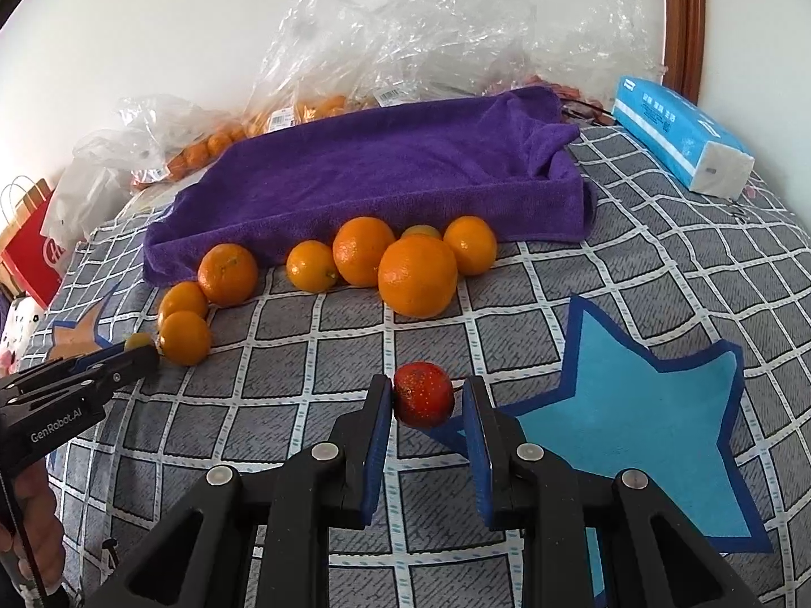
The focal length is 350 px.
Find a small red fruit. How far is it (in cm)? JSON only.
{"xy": [424, 392], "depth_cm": 11.1}
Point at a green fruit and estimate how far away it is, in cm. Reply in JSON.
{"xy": [138, 341], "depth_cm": 15.5}
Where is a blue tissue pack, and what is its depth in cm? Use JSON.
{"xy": [681, 139], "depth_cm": 22.5}
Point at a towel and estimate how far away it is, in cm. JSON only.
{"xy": [382, 167], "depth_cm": 30.0}
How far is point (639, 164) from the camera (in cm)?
25.8
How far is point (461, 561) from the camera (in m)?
0.106
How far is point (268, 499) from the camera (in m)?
0.060
